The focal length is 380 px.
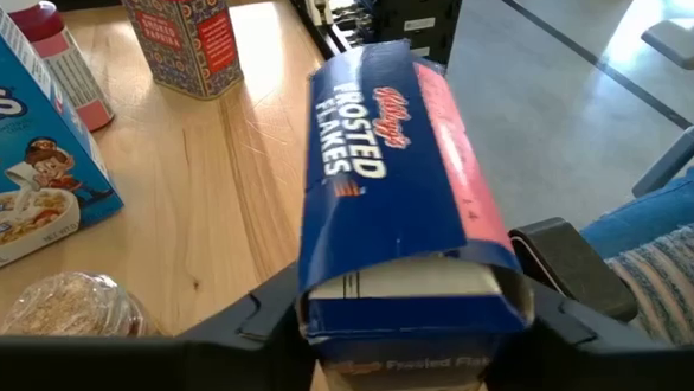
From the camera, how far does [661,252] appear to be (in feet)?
1.482

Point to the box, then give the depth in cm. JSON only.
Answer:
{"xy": [389, 183], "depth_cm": 6.9}

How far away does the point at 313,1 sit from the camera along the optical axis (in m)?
0.377

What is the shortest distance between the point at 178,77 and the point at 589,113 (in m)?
1.812

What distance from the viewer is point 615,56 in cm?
196.9

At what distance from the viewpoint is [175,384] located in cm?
3.6

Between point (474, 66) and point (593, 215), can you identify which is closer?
point (593, 215)

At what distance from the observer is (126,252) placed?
21.0 cm

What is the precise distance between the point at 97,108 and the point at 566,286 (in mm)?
298

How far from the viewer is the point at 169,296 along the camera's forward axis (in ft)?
0.634

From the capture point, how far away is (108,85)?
30.9 cm

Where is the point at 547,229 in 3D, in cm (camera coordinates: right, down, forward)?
(8.0, 1.3, 15.0)

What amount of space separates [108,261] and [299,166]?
0.394 ft

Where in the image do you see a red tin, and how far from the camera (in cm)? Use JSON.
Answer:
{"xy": [181, 33], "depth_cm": 26.2}

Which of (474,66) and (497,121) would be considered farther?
(474,66)

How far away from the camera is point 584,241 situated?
0.148 metres

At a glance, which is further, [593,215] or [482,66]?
[482,66]

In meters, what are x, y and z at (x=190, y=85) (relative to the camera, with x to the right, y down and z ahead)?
(-0.120, -0.084, 0.294)

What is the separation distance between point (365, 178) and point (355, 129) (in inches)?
0.50
